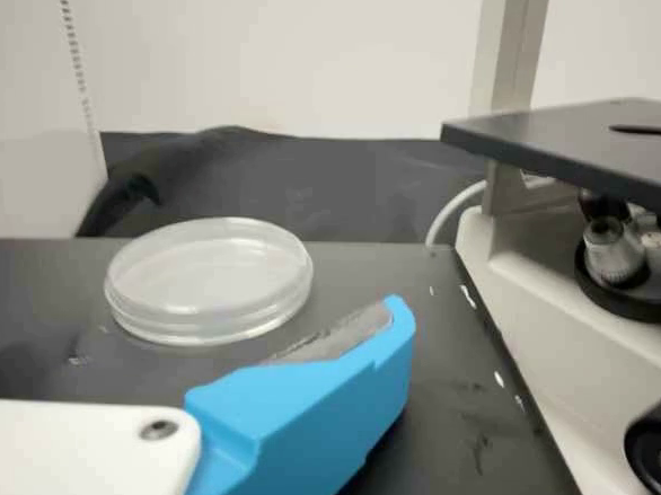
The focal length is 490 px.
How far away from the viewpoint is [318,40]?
3.354 ft

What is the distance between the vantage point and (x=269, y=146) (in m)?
1.019

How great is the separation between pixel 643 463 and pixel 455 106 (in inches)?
36.55

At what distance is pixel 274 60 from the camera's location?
105.4 cm

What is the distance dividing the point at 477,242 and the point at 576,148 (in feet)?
0.350

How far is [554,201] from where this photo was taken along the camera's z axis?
1.099 feet

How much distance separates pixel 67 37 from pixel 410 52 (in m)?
0.656

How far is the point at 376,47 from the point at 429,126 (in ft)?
0.653

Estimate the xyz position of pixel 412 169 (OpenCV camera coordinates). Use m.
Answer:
(0.146, -0.139, 0.871)

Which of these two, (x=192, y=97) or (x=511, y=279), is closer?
(x=511, y=279)

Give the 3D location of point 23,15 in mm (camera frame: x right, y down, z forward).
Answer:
(-285, -216, 468)

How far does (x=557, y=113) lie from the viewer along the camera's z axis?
1.010 ft

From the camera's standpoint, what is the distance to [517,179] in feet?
1.044

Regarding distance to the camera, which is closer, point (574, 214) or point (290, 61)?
point (574, 214)

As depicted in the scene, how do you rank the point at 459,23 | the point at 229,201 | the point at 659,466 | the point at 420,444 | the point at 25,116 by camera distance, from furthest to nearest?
the point at 459,23
the point at 229,201
the point at 25,116
the point at 659,466
the point at 420,444

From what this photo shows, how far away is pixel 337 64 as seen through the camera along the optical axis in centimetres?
103.7

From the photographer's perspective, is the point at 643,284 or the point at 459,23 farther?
the point at 459,23

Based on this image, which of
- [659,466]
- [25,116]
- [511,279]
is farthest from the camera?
[25,116]

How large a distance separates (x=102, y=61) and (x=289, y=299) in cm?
110.3

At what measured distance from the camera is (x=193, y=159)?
2.808 ft

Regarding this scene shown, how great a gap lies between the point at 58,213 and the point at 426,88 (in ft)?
2.503

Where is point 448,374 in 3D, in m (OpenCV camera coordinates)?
(0.043, 0.047, 0.178)

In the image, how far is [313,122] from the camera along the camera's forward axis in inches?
43.30
